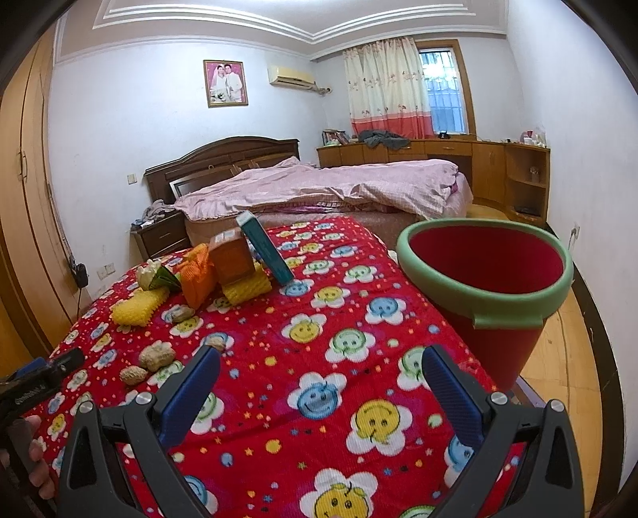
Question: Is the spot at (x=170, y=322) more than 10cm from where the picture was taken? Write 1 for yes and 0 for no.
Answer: 1

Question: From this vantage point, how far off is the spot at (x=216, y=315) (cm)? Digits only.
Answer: 25.1

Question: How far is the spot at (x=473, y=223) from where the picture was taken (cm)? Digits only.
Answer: 35.1

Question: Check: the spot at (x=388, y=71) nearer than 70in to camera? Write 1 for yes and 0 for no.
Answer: 0

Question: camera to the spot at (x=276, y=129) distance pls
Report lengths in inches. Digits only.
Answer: 110.9

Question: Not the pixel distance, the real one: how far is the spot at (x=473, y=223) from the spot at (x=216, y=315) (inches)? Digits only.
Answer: 16.2

